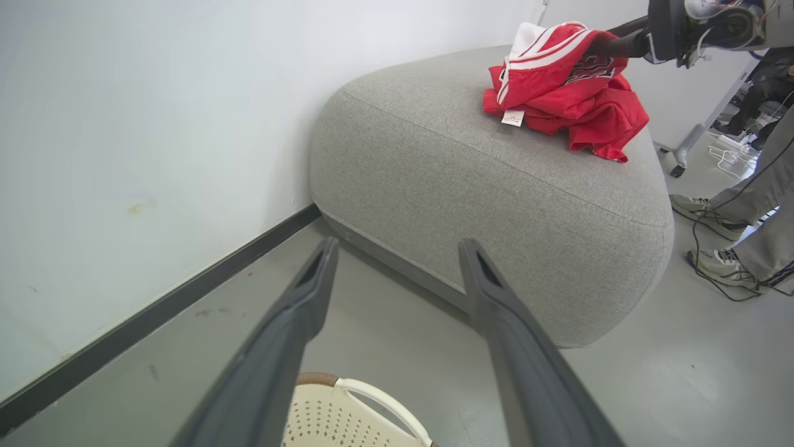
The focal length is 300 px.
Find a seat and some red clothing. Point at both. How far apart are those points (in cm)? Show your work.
Seat: at (497, 185), depth ≈ 39.7 cm
Red clothing: at (564, 92), depth ≈ 36.9 cm
Difference in the image plane ≈ 13.7 cm
Depth difference = 39.7 - 36.9 = 2.8 cm
Straight-line distance = √(difference in the image plane² + depth difference²) = √(13.7² + 2.8²) = 14.0 cm
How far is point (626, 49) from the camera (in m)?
0.328
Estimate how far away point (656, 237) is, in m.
0.363
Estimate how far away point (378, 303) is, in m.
0.583
